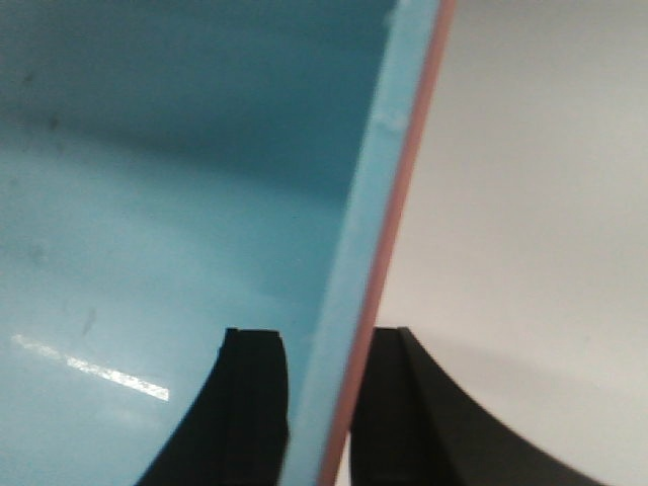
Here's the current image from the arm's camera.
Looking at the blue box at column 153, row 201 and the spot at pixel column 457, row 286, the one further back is the spot at pixel column 457, row 286.
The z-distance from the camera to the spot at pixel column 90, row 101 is 7.7 inches.
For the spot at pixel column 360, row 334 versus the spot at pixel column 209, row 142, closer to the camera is the spot at pixel column 360, row 334.
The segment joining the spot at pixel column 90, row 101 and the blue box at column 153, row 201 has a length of 1.9 inches.
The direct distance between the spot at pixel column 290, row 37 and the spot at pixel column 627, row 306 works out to 8.6 inches.
